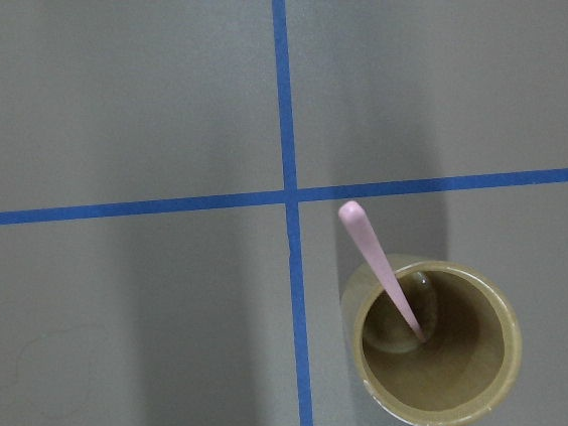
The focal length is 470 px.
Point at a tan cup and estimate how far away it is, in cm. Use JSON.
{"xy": [441, 383], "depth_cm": 26.7}
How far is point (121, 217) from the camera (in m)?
0.36
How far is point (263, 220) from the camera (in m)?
0.36
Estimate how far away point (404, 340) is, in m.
0.34
